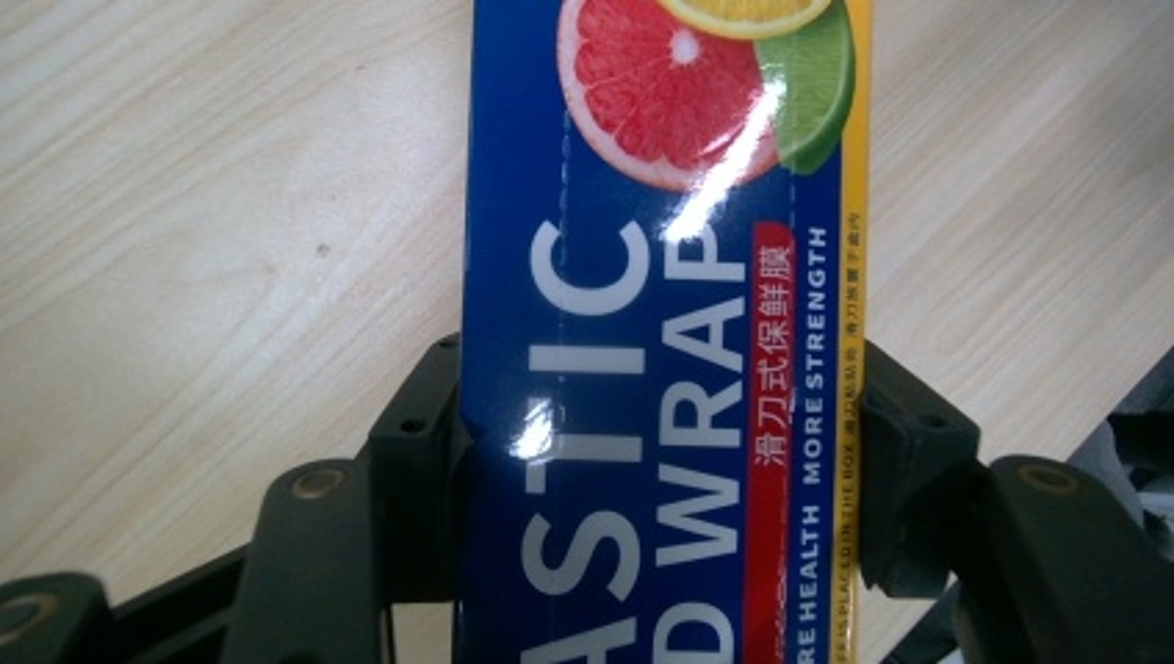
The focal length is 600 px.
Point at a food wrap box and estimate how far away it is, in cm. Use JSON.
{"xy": [663, 344], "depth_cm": 7.7}
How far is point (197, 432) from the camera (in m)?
0.163
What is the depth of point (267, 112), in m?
0.161
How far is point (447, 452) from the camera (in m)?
0.076
